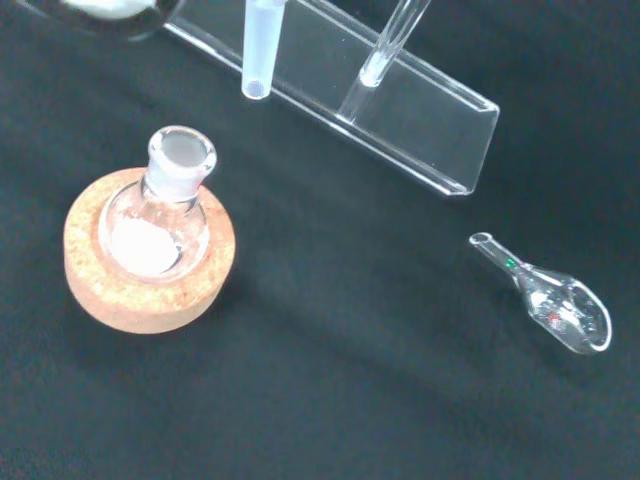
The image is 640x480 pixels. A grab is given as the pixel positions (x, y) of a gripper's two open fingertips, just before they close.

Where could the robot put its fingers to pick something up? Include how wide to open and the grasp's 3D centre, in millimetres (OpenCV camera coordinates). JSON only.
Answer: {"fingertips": [[105, 171], [225, 167]], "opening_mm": 53, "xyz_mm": [-70, -32, 276]}

